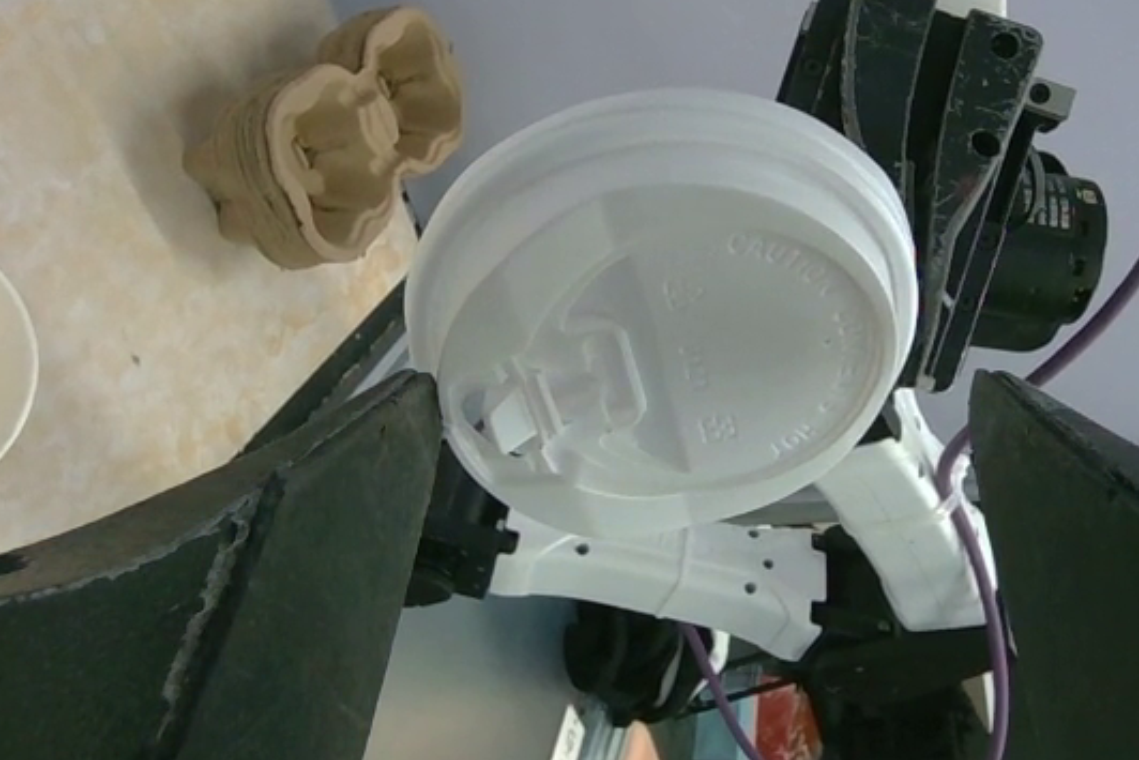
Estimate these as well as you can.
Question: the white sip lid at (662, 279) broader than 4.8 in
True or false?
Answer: False.

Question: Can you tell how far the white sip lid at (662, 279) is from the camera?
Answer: Approximately 5.7 in.

